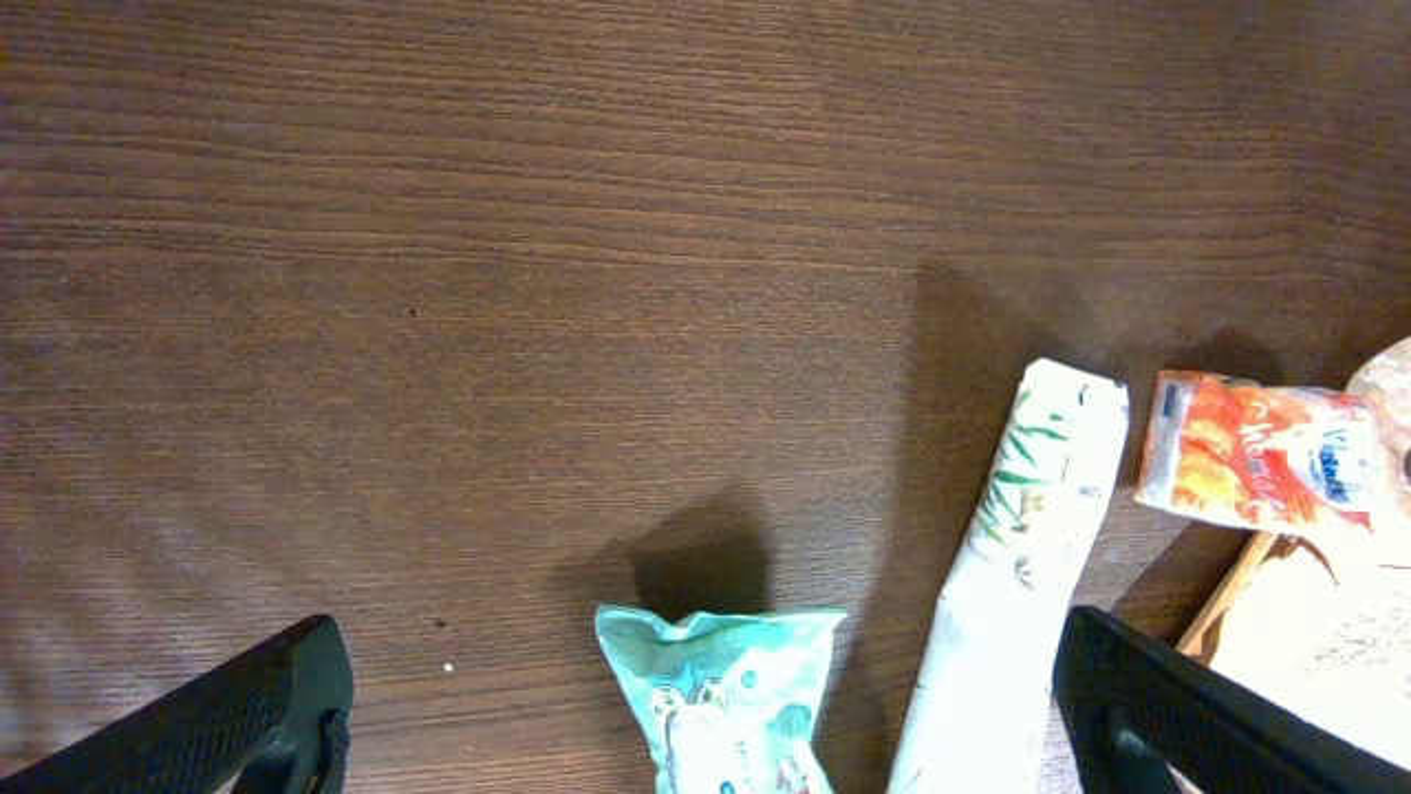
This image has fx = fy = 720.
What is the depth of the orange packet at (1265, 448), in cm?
26.4
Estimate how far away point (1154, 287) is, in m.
0.27
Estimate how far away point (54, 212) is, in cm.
20.8
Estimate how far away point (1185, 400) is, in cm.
26.4
